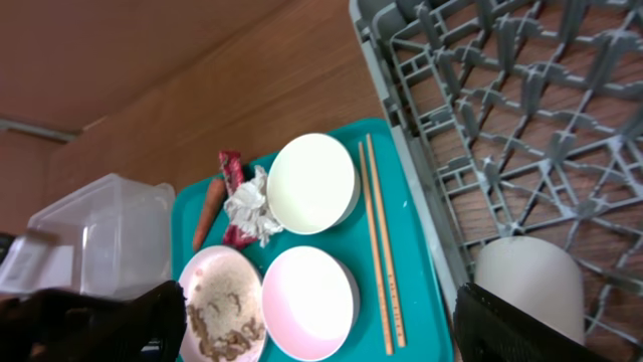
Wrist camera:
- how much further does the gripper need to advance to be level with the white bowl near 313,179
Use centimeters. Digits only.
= 28.7
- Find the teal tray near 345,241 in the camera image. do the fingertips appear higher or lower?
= lower
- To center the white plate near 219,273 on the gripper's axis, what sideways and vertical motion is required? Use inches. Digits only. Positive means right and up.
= (-5.9, -10.0)
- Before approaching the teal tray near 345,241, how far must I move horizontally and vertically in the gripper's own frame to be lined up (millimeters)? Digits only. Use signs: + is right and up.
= (+30, -161)
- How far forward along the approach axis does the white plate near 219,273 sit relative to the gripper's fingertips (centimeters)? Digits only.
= 30.8
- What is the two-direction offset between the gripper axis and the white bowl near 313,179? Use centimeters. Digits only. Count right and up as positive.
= (-0.8, -9.2)
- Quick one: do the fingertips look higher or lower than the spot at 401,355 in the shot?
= higher
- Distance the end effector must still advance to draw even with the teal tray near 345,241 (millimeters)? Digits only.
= 257
